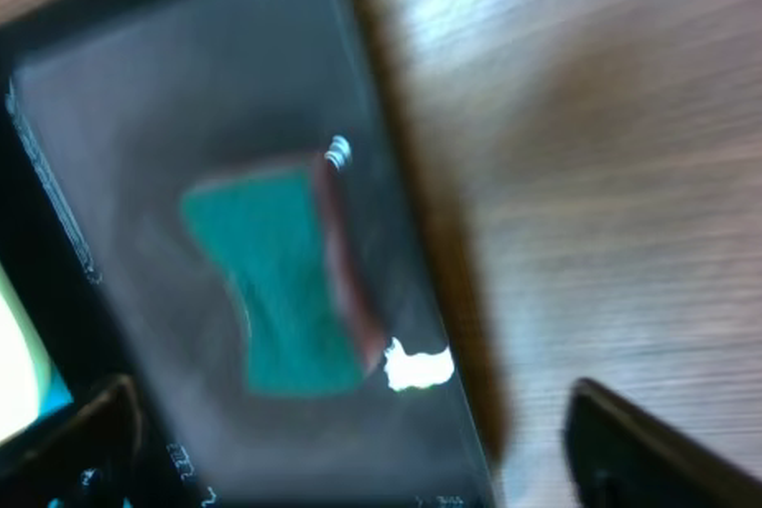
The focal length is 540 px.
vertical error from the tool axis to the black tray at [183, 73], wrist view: 1.3 inches up
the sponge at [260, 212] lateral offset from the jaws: 1.4 inches to the left
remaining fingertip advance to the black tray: 5.8 inches
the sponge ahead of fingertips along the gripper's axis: 4.7 inches
